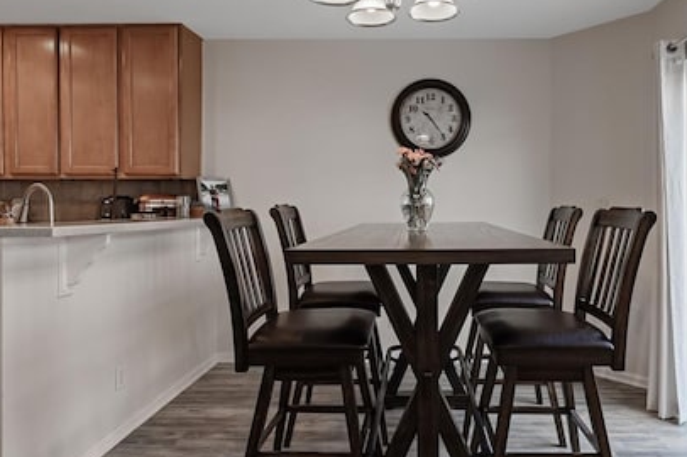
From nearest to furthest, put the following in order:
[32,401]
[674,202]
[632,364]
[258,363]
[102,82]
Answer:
[258,363] < [32,401] < [674,202] < [632,364] < [102,82]

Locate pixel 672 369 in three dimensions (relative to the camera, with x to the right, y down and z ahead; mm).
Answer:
(1778, 765, 2818)

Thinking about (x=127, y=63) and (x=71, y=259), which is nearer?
(x=71, y=259)

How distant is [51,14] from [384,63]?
223 cm

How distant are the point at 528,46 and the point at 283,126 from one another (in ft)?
6.35

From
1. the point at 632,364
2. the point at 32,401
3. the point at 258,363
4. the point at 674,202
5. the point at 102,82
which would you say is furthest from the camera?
the point at 102,82

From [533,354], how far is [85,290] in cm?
198

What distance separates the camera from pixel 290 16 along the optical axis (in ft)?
11.9

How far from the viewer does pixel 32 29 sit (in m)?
4.08

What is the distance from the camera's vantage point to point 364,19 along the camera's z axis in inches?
92.8

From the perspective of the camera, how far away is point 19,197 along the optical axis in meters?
4.52

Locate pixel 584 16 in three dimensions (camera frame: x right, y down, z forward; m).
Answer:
(1.58, -1.39, 3.39)

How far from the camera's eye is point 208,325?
4.23 m

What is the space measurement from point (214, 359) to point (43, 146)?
75.7 inches

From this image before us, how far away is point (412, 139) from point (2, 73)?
2.90 m

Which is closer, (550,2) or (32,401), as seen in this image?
(32,401)

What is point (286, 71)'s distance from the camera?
420 centimetres

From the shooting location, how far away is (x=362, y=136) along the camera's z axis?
4.12 metres

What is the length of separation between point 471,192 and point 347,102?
1.14 m

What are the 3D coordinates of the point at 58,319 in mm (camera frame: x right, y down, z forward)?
(-1154, 366, 2462)

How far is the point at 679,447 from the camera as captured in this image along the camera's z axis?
98.4 inches

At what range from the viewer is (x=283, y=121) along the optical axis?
13.8 feet

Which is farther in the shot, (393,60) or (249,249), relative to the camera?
(393,60)
